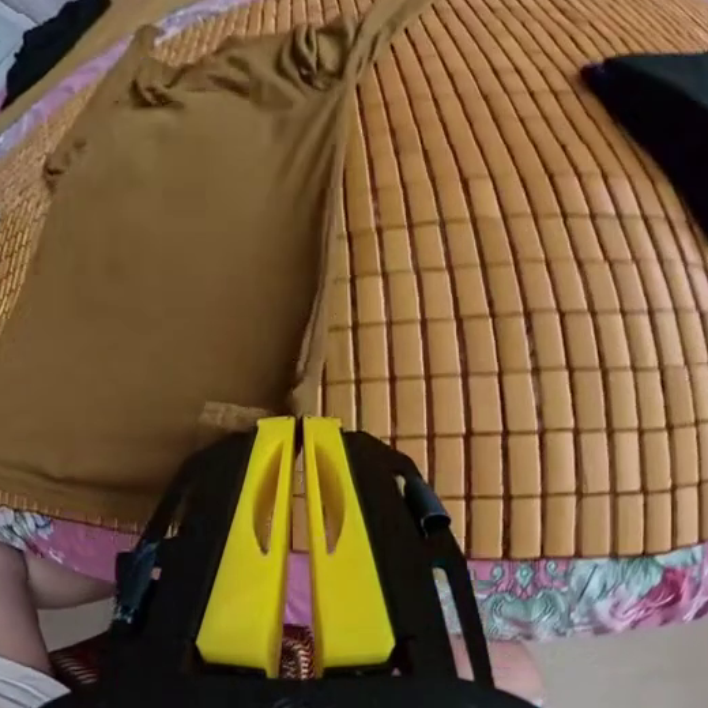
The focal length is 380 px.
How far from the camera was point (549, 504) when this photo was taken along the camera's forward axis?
24.1cm

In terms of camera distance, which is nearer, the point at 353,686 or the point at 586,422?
the point at 353,686

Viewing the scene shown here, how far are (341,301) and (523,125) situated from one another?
0.27 metres

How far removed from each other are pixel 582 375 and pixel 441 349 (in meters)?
0.11

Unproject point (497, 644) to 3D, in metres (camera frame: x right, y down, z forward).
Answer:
(0.127, 0.224, 0.239)

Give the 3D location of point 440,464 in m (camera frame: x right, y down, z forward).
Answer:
(0.064, 0.078, 0.265)

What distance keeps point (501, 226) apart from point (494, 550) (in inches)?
10.01

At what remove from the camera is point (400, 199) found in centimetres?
33.7

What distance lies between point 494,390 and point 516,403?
1.9 centimetres

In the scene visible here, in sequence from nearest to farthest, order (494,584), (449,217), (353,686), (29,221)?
(353,686)
(494,584)
(449,217)
(29,221)

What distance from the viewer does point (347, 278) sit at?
12.77 inches

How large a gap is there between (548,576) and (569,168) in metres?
0.35

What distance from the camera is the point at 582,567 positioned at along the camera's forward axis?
8.85 inches

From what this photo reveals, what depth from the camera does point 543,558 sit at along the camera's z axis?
0.764 feet

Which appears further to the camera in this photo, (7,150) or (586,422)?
(7,150)

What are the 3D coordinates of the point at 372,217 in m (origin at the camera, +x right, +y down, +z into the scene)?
(0.019, -0.123, 0.338)

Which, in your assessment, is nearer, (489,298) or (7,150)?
(489,298)

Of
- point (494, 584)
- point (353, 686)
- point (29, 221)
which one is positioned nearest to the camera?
point (353, 686)

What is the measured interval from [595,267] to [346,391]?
0.754ft

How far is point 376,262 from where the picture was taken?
0.32m

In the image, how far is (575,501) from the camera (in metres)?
0.24

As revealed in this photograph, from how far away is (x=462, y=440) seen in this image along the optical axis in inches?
10.51

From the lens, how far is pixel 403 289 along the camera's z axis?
31.0 centimetres
